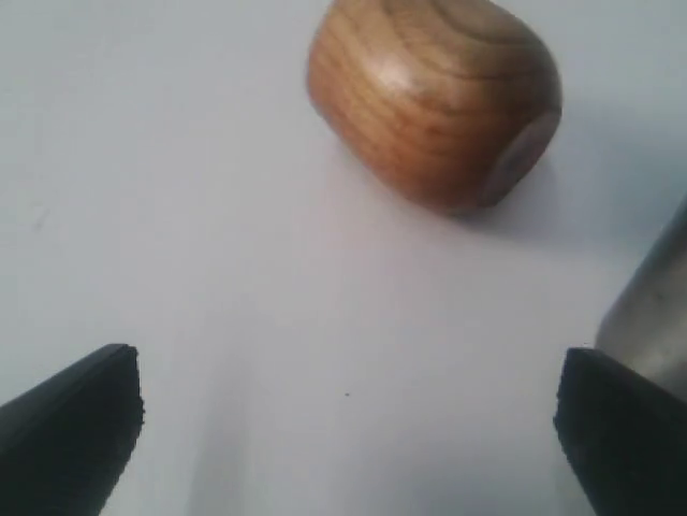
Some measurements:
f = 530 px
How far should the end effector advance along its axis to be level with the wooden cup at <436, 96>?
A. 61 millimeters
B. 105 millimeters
A. 61 millimeters
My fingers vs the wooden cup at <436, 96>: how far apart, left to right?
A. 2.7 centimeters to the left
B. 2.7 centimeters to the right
B. 2.7 centimeters to the right
